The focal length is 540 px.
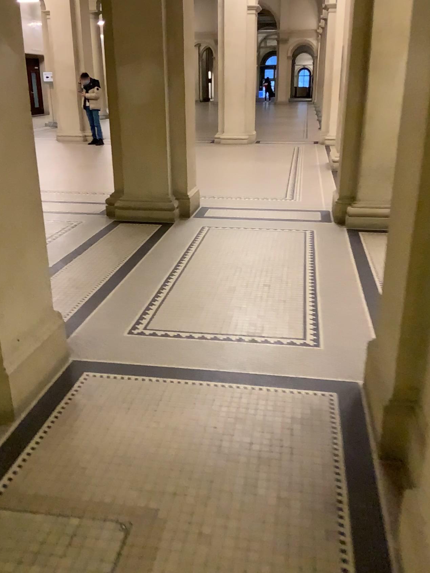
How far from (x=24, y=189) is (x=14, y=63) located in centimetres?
56

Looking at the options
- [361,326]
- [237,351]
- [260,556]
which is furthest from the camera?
[361,326]

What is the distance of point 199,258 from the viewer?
478 cm

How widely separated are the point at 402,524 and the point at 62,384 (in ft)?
5.88

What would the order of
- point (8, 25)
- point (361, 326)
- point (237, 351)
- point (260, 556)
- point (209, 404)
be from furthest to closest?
point (361, 326)
point (237, 351)
point (209, 404)
point (8, 25)
point (260, 556)

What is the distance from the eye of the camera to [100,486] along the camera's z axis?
2.15m

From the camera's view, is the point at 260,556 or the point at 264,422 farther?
the point at 264,422

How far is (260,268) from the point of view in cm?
453

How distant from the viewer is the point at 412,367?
214 cm

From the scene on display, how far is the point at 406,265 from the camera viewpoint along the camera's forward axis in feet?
6.73

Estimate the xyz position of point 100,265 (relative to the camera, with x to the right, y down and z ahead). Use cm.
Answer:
(-98, -18, 459)

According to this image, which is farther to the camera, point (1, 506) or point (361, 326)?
point (361, 326)

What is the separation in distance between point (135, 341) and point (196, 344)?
1.24 ft

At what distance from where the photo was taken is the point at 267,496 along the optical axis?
209 centimetres

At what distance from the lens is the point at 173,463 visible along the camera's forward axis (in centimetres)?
227

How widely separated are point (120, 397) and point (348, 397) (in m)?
1.15

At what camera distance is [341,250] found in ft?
16.3

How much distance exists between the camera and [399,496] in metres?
2.05

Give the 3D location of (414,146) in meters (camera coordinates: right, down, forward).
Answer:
(0.72, -0.50, 1.92)

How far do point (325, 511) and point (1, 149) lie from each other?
1969mm

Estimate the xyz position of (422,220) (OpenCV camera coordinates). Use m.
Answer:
(0.76, -0.24, 1.97)

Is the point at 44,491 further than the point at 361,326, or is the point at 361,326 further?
the point at 361,326

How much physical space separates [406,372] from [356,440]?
0.44 meters
